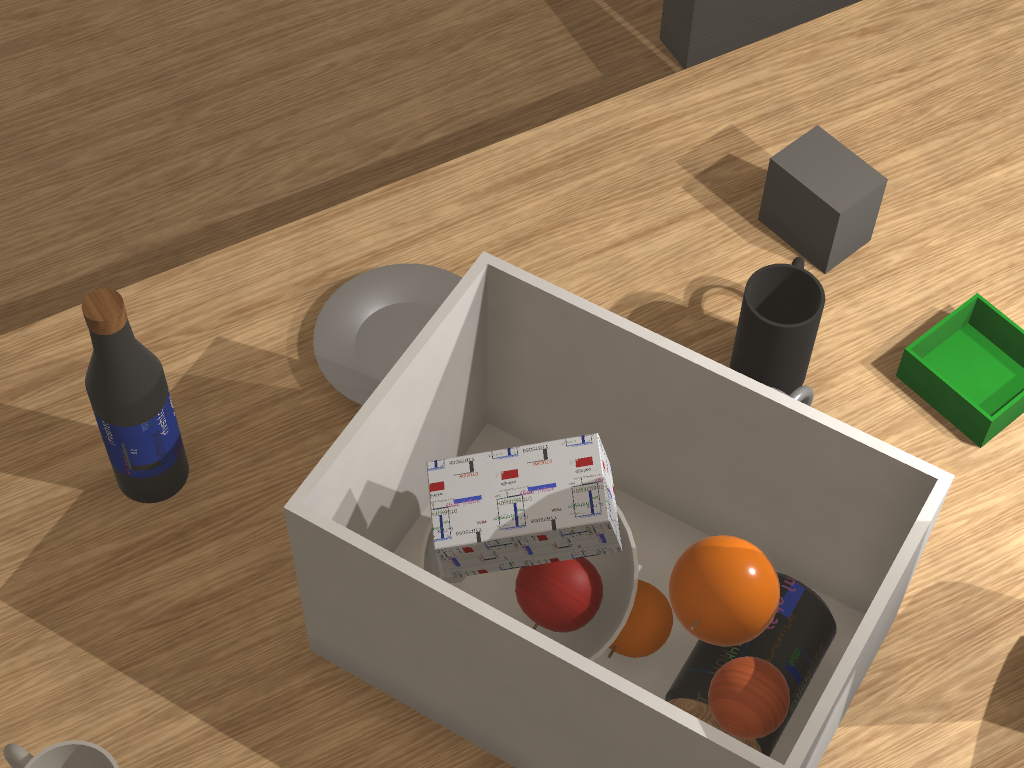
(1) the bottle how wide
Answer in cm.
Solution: about 6 cm
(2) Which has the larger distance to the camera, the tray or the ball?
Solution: the tray
